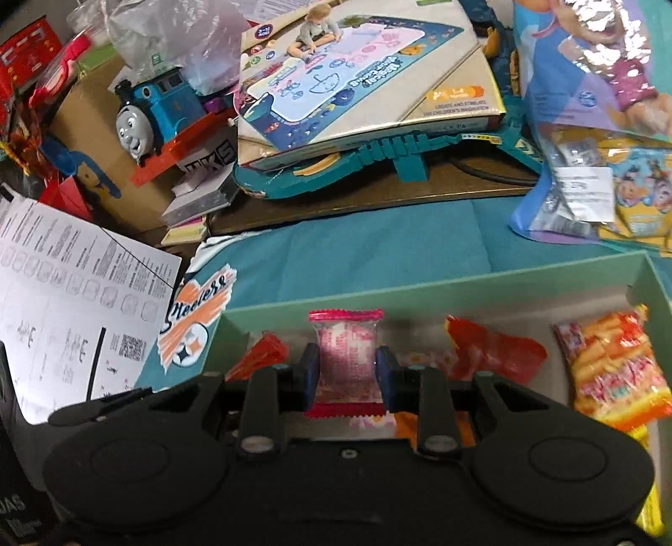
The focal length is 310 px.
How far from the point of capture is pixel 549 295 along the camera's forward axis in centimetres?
20.8

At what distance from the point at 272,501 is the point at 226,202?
494 mm

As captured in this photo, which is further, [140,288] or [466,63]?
[140,288]

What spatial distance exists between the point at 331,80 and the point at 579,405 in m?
0.39

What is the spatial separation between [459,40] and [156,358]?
1.843 ft

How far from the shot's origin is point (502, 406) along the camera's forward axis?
0.219 ft

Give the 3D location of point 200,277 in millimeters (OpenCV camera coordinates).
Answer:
(-232, -1, 456)

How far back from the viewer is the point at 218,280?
41.9cm

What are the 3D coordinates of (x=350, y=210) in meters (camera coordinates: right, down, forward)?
(0.004, -0.085, 0.391)

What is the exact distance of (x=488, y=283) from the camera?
8.14 inches

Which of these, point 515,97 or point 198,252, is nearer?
point 515,97

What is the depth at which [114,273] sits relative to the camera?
19.64 inches

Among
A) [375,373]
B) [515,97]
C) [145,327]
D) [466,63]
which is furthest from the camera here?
[145,327]

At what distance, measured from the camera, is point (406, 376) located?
0.321 feet

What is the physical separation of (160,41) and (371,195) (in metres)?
0.44

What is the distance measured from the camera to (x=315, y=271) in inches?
14.01

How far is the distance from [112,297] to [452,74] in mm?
652

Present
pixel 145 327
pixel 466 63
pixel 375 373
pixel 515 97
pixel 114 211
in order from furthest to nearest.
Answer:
1. pixel 114 211
2. pixel 145 327
3. pixel 515 97
4. pixel 466 63
5. pixel 375 373

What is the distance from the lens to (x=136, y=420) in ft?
0.18

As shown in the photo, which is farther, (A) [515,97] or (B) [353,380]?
(A) [515,97]

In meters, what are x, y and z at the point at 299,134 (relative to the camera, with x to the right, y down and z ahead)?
(-0.055, -0.164, 0.327)

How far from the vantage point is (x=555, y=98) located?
195mm

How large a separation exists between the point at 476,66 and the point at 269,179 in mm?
290
